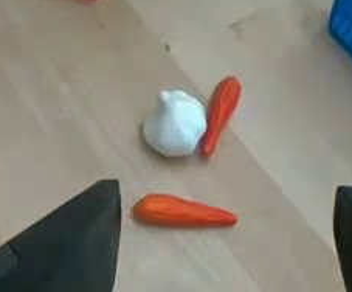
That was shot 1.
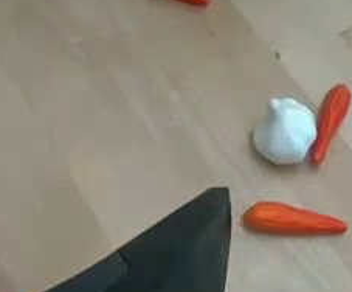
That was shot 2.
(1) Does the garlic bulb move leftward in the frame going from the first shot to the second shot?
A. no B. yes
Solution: A.
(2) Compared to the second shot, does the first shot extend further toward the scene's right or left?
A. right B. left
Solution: A.
